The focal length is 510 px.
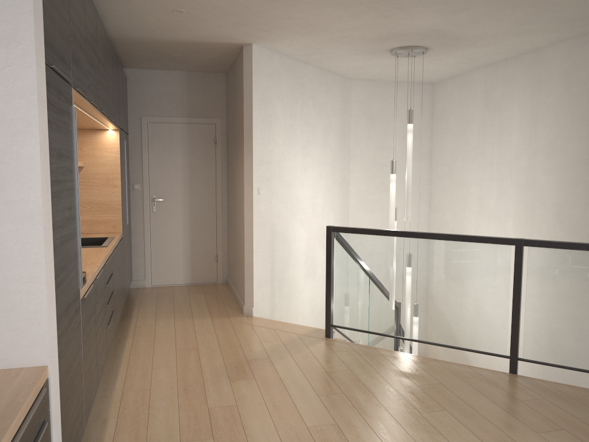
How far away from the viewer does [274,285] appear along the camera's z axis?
5.51 metres

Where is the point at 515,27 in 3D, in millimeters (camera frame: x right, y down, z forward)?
(1874, -1645, 4334)

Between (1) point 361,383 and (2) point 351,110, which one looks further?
(2) point 351,110

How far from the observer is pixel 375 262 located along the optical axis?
14.0ft

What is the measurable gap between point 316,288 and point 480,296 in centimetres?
274

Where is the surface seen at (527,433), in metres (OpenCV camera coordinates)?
(1.33, 1.21, 2.91)

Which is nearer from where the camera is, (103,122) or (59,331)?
(59,331)

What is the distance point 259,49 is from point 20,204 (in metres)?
3.62

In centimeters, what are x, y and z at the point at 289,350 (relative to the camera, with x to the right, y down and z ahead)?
(-4, 107, 423)

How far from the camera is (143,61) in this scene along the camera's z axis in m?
5.75

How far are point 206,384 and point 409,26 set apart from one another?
3288 millimetres

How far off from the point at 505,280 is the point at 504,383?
73cm

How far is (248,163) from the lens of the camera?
200 inches

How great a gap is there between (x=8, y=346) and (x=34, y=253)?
0.36 m

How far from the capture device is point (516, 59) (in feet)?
17.9

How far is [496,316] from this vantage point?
3806 millimetres

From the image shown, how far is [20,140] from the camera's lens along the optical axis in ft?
6.03

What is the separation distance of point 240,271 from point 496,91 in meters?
3.52

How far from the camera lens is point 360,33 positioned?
455 cm

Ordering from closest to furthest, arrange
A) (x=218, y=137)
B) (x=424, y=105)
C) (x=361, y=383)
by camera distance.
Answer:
(x=361, y=383) < (x=218, y=137) < (x=424, y=105)

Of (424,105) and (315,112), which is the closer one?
(315,112)

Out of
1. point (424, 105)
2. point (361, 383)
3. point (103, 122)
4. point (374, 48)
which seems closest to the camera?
point (361, 383)

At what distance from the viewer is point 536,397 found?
11.0 ft
